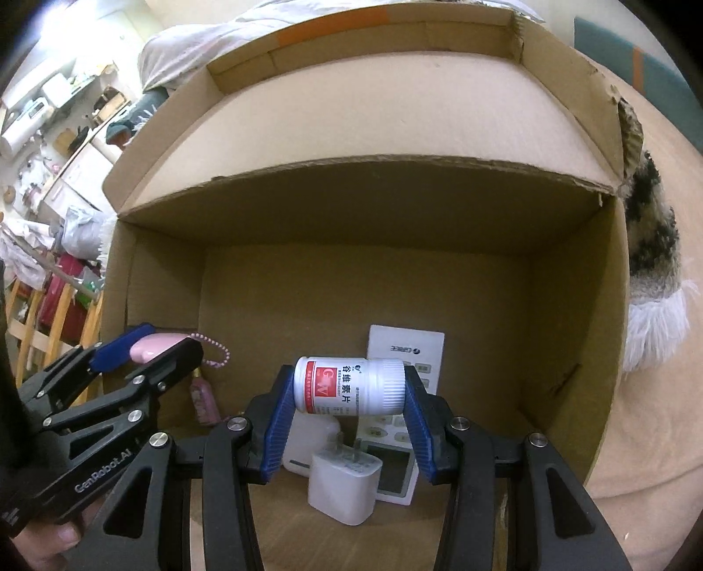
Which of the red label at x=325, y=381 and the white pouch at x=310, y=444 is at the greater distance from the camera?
The white pouch
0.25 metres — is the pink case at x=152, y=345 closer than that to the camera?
Yes
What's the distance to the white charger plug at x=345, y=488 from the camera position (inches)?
5.0 inches
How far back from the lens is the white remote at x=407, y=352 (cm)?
14.9 centimetres
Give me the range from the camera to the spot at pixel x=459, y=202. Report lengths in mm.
93 millimetres
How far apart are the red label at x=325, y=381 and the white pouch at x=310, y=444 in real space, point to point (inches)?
3.5 inches
